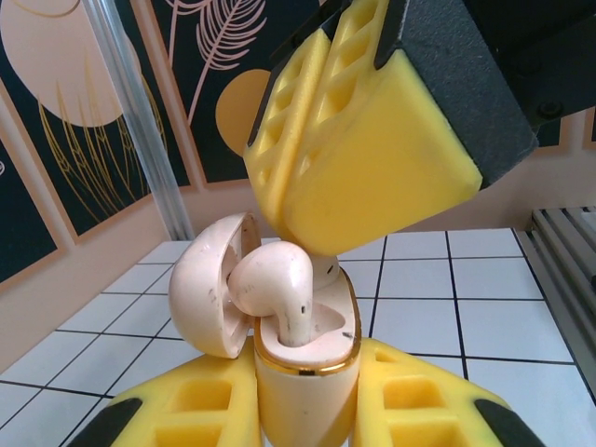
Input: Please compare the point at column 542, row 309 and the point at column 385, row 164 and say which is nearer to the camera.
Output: The point at column 385, row 164
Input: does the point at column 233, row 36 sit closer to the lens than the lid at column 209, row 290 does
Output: No
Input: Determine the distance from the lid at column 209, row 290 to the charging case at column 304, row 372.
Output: Around 2.3 cm
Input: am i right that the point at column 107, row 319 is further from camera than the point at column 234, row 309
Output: Yes
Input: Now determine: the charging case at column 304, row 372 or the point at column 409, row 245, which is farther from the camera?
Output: The point at column 409, row 245
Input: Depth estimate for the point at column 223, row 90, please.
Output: Around 70.9 cm
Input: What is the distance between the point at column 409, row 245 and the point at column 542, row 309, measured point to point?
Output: Around 22.2 cm
